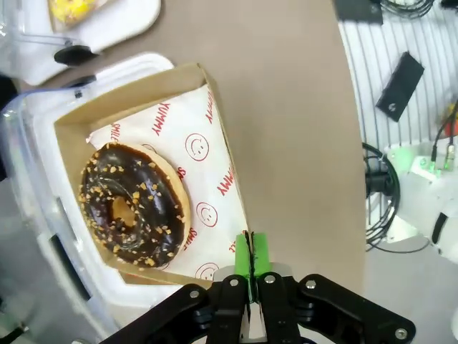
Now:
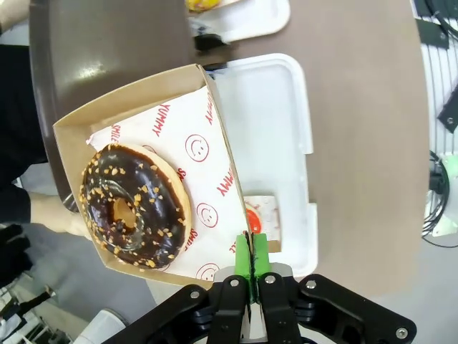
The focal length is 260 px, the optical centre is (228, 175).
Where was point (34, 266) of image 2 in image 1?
[5, 302]
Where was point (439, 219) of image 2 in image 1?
[391, 223]
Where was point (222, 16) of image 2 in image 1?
[95, 24]
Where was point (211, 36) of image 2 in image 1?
[76, 48]
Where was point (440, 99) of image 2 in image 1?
[377, 84]
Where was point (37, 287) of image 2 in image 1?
[10, 322]
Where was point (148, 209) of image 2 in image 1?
moved
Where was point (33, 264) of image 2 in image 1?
[3, 300]
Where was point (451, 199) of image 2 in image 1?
[404, 199]
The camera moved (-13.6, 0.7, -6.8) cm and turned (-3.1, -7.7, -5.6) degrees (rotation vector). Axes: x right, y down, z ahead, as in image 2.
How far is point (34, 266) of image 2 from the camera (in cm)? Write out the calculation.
Match in image 1: (5, 302)
Lens distortion: too large to triangulate
Depth by eye: about 289.5 cm
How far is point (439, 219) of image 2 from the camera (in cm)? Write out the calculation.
Match in image 1: (391, 223)
Lens distortion: too large to triangulate
Depth by eye: about 51.7 cm
